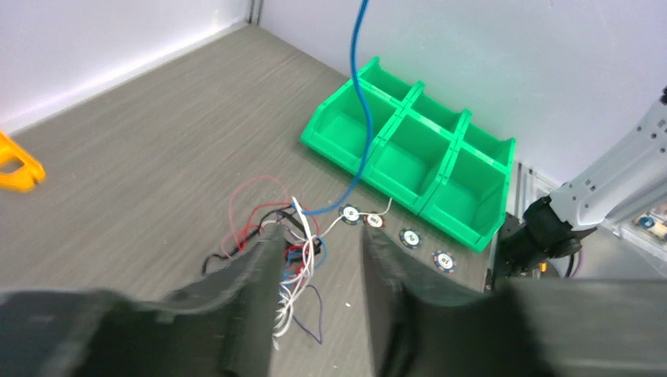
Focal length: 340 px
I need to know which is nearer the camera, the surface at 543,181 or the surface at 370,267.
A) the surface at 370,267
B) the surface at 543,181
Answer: A)
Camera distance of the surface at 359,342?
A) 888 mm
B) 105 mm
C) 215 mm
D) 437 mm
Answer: D)
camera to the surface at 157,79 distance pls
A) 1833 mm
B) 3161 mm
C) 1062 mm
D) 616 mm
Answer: D)
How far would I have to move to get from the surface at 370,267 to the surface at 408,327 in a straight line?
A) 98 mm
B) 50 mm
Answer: B)
